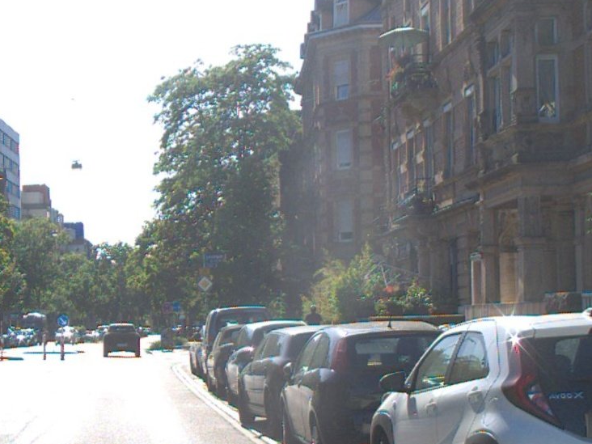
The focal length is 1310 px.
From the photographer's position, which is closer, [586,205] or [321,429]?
[321,429]

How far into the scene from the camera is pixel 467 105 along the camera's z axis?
38.5m

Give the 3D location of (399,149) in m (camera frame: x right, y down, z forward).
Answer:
(3.68, -2.48, 48.48)

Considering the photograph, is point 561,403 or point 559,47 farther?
point 559,47

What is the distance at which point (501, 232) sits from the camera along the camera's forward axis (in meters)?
33.7

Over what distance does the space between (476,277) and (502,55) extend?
288 inches

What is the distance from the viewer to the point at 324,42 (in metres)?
69.8

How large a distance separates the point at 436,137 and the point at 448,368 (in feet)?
110

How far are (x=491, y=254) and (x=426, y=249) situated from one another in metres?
12.2

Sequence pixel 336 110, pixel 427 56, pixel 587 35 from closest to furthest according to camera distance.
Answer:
pixel 587 35, pixel 427 56, pixel 336 110

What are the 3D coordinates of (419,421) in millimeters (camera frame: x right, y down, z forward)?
(919, 1431, 9908)

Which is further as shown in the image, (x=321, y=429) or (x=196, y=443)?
(x=196, y=443)

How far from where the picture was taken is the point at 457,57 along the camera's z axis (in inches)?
1562

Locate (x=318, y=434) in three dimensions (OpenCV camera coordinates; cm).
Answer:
(22, 206, 1331)

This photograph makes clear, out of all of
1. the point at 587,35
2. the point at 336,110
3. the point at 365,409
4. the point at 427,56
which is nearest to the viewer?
the point at 365,409

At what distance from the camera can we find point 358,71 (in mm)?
68396

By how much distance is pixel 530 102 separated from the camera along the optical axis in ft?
95.0

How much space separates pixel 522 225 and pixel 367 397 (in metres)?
16.5

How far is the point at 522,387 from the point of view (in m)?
8.30

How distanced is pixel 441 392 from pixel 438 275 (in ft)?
107

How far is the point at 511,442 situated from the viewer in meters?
8.10

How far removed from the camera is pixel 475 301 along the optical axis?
1409 inches

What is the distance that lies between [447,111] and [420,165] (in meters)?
4.24
